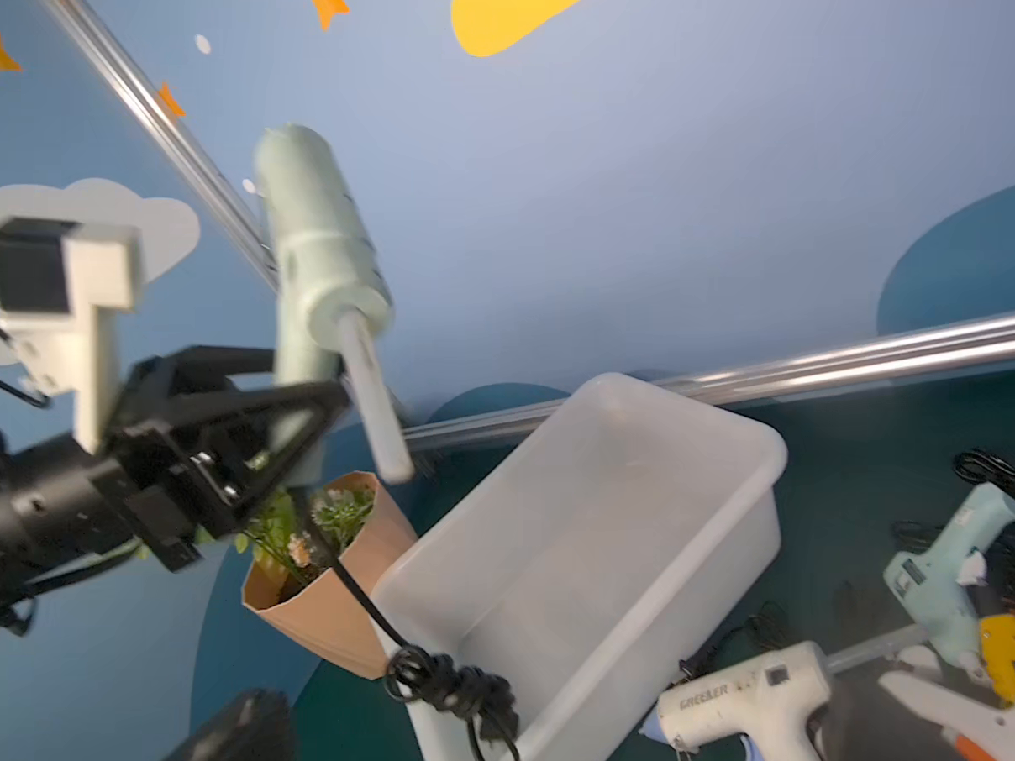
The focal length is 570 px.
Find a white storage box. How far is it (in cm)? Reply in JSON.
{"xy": [581, 573], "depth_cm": 68.2}
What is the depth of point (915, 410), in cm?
61.4
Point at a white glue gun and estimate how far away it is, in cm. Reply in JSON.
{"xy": [760, 699], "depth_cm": 43.3}
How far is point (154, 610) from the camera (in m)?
0.712
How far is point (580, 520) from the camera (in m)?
0.741
